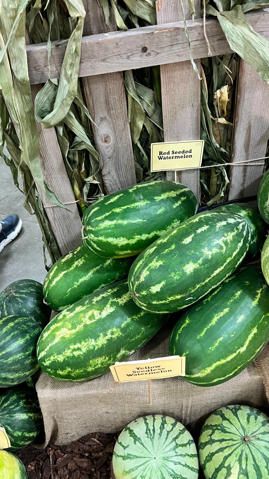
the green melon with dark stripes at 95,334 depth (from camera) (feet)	4.0
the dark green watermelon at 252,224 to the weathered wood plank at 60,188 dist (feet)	2.2
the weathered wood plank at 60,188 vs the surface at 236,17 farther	weathered wood plank at 60,188
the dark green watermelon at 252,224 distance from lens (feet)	4.4
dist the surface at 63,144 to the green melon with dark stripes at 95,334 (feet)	2.0
